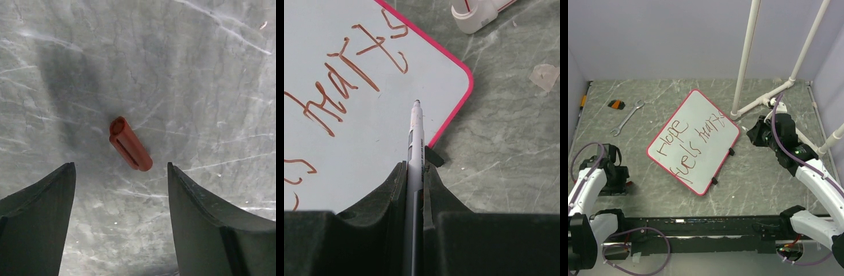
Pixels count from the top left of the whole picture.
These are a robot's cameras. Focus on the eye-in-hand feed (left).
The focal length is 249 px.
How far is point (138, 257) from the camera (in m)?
0.28
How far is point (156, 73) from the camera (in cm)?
13.0
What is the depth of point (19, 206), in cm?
8.2
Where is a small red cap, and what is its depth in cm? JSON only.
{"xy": [131, 143], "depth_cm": 14.8}
